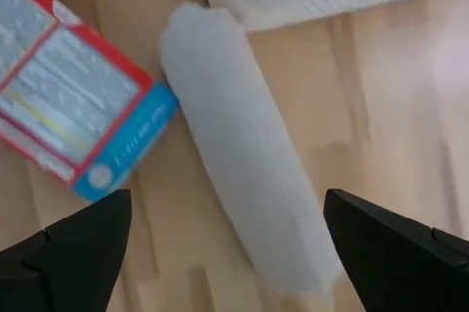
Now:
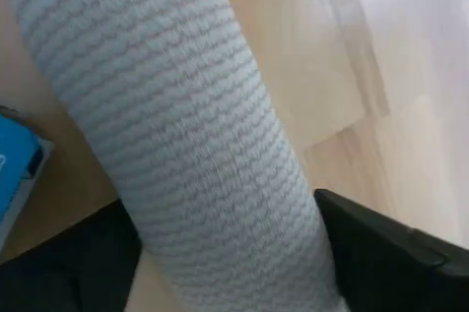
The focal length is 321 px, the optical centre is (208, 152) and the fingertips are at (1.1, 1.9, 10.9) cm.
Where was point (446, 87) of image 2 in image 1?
[419, 131]
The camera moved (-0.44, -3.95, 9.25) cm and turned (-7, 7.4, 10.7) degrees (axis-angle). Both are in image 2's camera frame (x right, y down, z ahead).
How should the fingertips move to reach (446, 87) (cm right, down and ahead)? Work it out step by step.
Same point in image 1: (419, 131)
Lens distortion: small
Corrected for the turn = (419, 131) rotated by (7, -7.4, -10.7) degrees = (357, 61)
Parallax in x = 357 - 446 = -89 px
Pixels from centre = 357 - 208 = 149 px
Depth = (focal length * move right - pixels from centre * move ahead) / parallax = (321 * (-0.44) - 149 * 9.25) / (-89) = (-141.24 - 1378.25) / (-89) = -1519.49 / (-89) = 17.1 cm
Right of the camera: about 12.9 cm
Down from the camera: about -3.6 cm
Offset = (right, down, depth) - fingertips = (12.9, -3.6, 17.1) - (1.1, 1.9, 10.9) = (11.8, -5.5, 6.2) cm
Between the fingers? no
